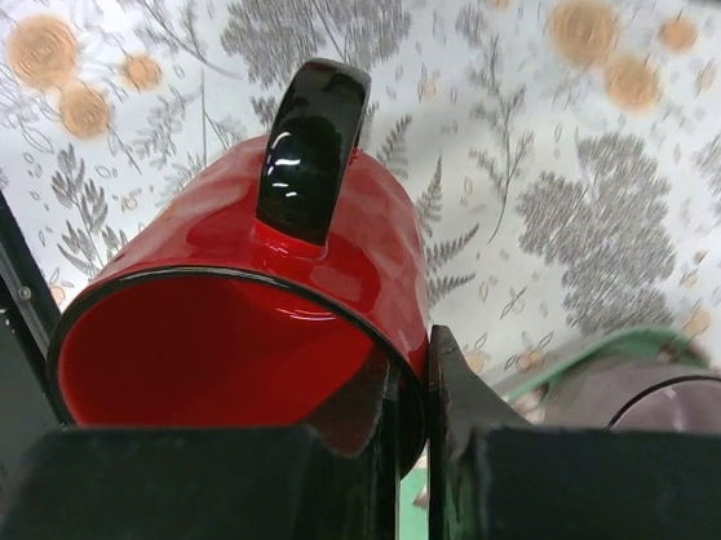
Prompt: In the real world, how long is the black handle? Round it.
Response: close to 0.04 m

